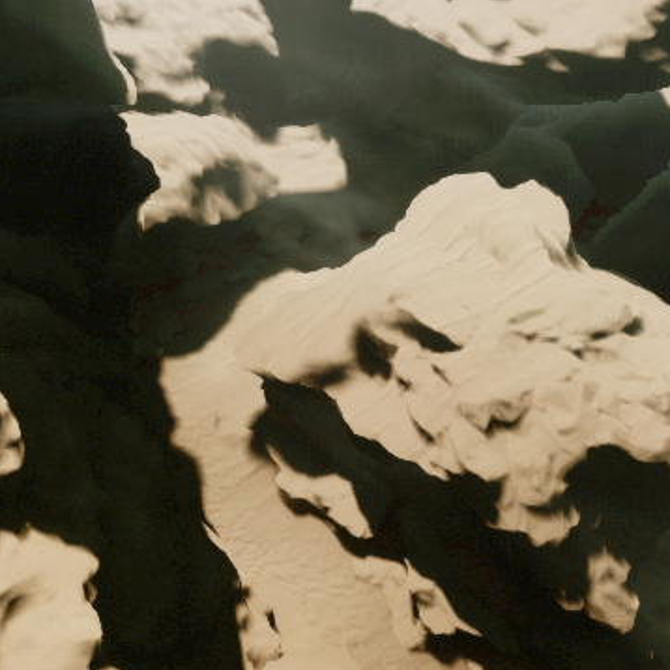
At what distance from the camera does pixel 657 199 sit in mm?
41243

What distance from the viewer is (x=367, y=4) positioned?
40797mm

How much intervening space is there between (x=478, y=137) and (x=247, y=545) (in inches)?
1215

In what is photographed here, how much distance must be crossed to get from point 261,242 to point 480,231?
51.8ft

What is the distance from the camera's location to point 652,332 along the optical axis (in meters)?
21.9

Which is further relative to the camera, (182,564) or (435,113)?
(435,113)

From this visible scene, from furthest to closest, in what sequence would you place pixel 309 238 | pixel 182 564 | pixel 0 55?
1. pixel 309 238
2. pixel 0 55
3. pixel 182 564

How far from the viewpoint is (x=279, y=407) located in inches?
886

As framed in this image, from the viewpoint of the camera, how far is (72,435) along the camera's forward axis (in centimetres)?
1156

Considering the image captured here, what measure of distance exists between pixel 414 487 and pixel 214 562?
861 centimetres

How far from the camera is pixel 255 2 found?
4393 centimetres

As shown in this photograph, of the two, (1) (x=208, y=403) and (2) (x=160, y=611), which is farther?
(1) (x=208, y=403)

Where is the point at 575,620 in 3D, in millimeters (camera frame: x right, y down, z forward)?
(6382, 7756, 16554)

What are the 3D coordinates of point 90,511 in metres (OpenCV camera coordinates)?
(-4.65, 3.36, 10.67)

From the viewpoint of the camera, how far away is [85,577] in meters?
9.30

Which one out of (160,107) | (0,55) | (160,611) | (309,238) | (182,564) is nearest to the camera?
(160,611)

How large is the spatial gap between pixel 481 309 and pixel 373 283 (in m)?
3.91

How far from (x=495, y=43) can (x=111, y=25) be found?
877 inches

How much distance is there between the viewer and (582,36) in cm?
3130

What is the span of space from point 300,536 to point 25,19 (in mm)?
21057

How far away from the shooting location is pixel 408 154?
43.9 meters

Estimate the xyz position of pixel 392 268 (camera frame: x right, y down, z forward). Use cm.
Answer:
(200, -243, 2322)

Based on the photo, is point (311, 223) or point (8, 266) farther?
point (311, 223)
